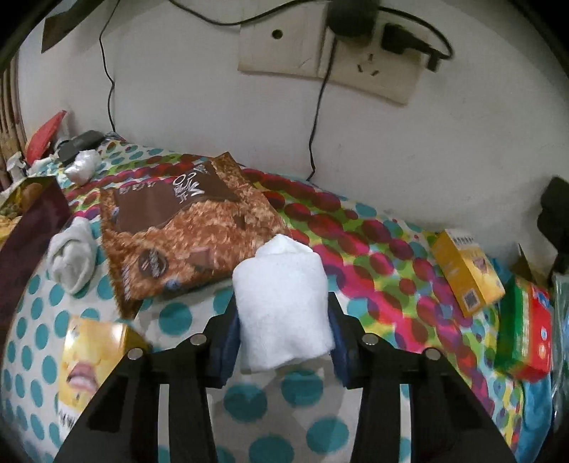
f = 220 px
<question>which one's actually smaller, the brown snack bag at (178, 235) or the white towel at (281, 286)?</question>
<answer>the white towel</answer>
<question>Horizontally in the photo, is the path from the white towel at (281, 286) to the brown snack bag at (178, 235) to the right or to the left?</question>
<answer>left</answer>
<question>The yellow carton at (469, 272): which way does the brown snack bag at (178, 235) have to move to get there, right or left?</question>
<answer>right</answer>
